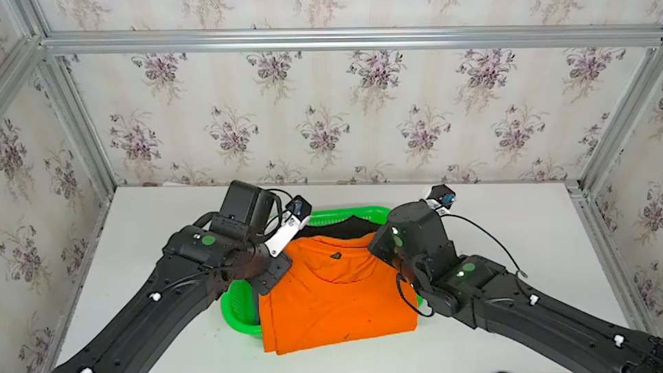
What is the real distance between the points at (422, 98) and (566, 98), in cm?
31.2
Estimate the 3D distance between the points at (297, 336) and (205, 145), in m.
0.556
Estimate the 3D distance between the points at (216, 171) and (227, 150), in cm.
6.7
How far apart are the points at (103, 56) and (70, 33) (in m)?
0.071
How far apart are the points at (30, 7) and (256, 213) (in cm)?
63.5
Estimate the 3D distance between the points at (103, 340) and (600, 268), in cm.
100.7
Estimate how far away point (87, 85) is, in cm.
108.0
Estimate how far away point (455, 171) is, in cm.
124.9
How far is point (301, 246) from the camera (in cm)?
83.1
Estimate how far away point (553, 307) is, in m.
0.543
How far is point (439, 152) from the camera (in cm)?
121.5
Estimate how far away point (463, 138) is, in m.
1.179
